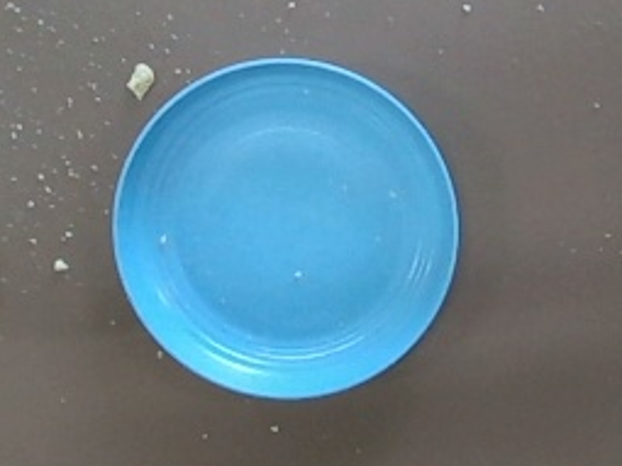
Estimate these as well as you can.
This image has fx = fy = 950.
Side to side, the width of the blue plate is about 197 millimetres.
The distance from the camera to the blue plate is 559 millimetres.
